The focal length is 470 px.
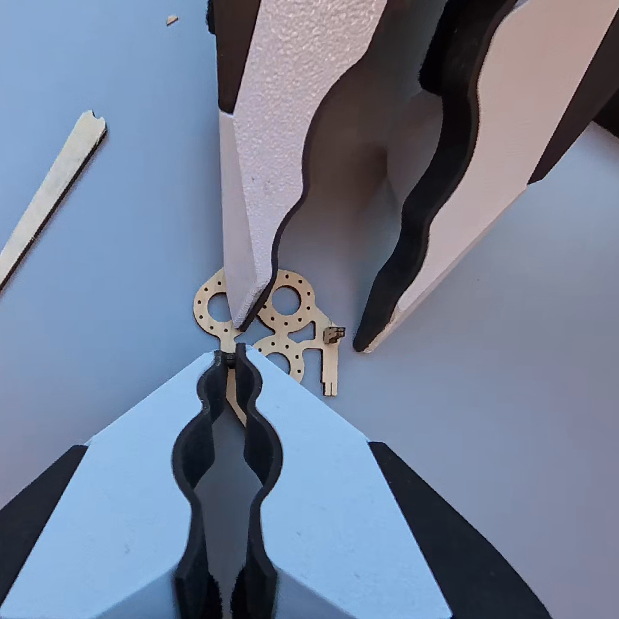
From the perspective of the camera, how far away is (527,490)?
179 mm

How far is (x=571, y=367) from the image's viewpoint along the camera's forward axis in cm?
19.2

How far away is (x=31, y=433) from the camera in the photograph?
139 millimetres

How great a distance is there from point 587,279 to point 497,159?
3.49 inches

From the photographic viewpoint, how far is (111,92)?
0.550 ft

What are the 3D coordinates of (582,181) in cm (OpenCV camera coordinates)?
(9.7, -4.3, 20.5)

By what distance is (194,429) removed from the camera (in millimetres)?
95

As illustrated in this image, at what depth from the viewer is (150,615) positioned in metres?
0.058

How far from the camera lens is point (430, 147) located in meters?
0.160

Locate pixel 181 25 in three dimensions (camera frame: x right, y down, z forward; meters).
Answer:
(-0.046, -0.094, 0.178)

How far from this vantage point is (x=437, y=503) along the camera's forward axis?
0.268 ft

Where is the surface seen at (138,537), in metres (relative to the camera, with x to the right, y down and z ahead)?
(-0.028, 0.037, 0.067)

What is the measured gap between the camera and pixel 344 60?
0.383ft
